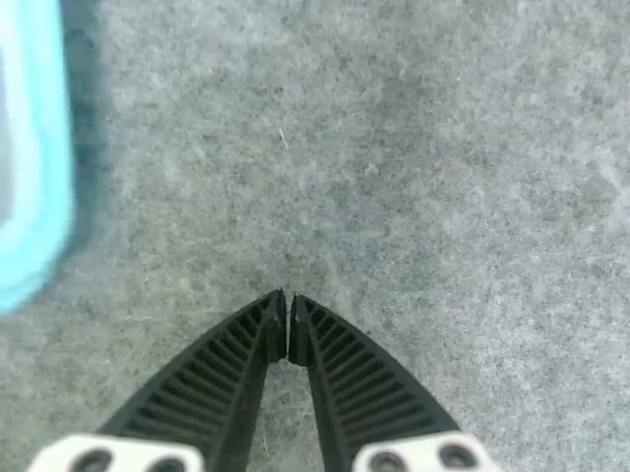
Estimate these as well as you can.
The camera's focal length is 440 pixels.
Input: Distance of pixel column 428, row 136 relative to pixel column 66, row 305? Report lengths in inches. Number only.
Output: 4.6
Input: Distance of pixel column 126, row 132 relative to pixel column 188, row 357? Report lengths in inches. Number only.
Output: 2.6
Input: Distance of pixel column 93, row 261 relative to pixel column 245, row 402? Report lengths in inches. Number only.
Output: 2.4
